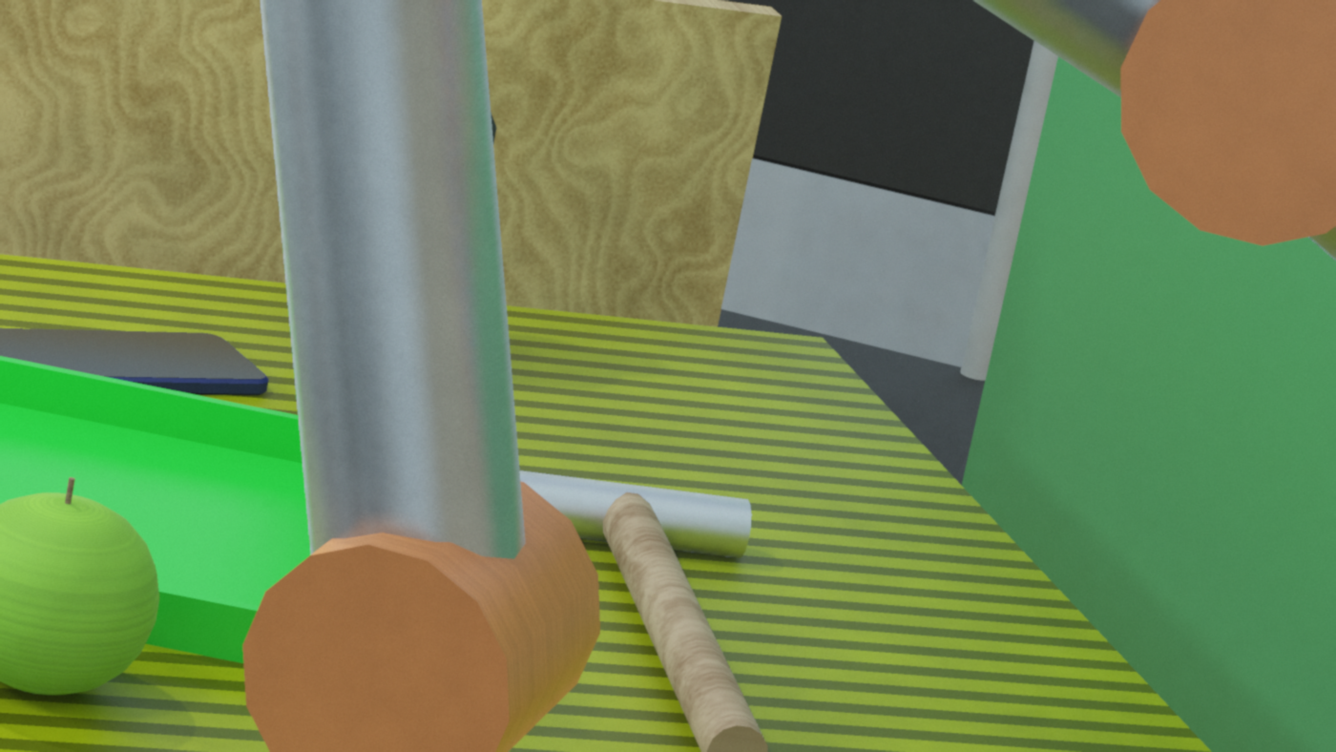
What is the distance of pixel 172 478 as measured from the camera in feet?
6.554

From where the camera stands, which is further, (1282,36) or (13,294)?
(13,294)

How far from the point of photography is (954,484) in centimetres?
221.9

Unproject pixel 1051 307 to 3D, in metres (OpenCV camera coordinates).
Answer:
(0.202, -0.036, 2.393)

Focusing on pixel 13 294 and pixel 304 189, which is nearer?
pixel 304 189

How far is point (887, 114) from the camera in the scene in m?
4.087

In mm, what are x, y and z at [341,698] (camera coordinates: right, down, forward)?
(-104, 102, 1441)

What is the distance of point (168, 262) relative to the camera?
98.78 inches

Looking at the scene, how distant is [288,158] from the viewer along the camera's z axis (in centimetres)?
142.8

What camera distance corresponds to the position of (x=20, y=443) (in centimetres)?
200.3

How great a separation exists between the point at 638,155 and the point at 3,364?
606mm

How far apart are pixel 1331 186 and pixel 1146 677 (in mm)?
860

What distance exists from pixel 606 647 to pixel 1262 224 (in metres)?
0.563

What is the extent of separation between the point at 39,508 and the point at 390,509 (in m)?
0.325

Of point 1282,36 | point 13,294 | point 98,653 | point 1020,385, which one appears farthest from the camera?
point 1020,385

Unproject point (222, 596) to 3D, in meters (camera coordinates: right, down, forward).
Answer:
(-0.184, 0.091, 1.871)

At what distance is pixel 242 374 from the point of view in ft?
7.020

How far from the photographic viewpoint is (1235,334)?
7.159 ft

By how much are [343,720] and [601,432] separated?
754mm

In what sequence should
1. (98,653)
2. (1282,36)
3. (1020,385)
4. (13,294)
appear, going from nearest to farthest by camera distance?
(1282,36) < (98,653) < (13,294) < (1020,385)

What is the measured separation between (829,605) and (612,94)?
60.2cm

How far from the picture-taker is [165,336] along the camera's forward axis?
7.128 ft
